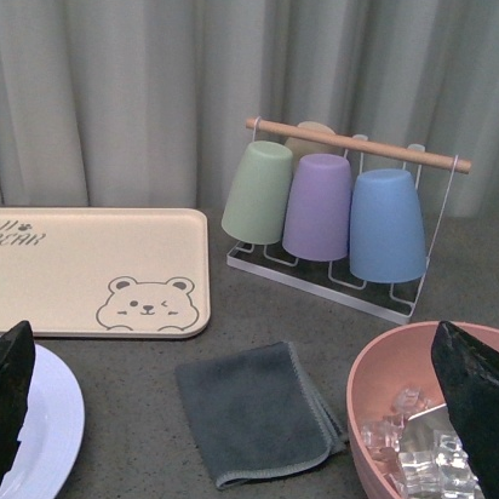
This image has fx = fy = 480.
Q: Which object lies further away from the lens, the grey cloth at (x=262, y=422) or the cup rack at (x=330, y=280)?
[A] the grey cloth [B] the cup rack
A: [B] the cup rack
Q: Would you say the grey cloth at (x=262, y=422) is wider than 6 centimetres?
[A] Yes [B] No
A: [A] Yes
